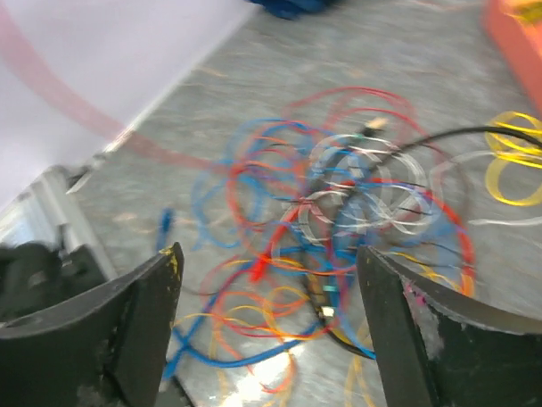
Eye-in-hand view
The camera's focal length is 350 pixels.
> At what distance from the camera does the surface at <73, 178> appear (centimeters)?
63.5
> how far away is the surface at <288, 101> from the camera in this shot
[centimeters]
51.3
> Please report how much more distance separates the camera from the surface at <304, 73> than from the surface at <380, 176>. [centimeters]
11.6
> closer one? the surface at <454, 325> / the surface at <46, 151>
surface at <454, 325>
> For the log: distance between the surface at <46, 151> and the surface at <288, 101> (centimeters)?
44.1
